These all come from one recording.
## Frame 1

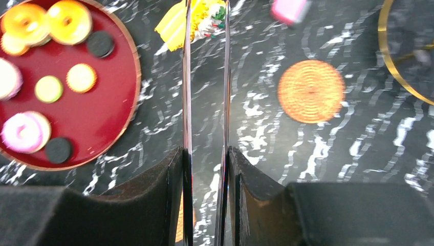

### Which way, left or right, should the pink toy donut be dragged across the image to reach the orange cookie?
right

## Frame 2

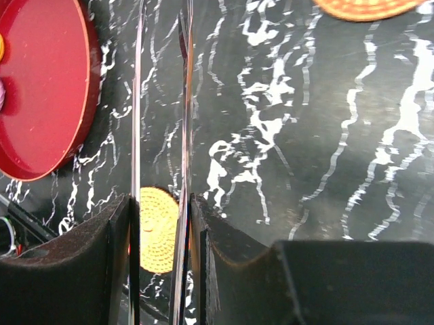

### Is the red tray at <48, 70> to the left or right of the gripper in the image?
left

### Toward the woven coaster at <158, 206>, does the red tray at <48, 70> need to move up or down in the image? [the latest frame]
down

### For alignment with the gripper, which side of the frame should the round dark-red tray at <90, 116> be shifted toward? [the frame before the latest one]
right

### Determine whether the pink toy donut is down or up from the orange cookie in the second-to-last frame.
down

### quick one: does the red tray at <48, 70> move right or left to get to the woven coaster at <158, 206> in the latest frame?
right

